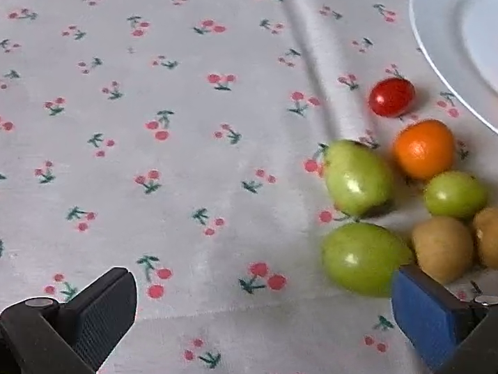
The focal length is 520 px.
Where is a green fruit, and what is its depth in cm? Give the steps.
Pixel: (360, 255)
Endpoints: (348, 289), (379, 226)
Size in the image = sqrt((379 - 348)^2 + (289 - 226)^2) = 70 px
Physical size: about 2.7 cm
Distance = focal length * physical size / size in the image = 520 * 2.7 / 70 = 20.1 cm
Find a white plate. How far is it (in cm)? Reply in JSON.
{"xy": [472, 9], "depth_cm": 32.2}
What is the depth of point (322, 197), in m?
0.228
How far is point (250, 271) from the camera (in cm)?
20.2
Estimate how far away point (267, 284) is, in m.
0.199
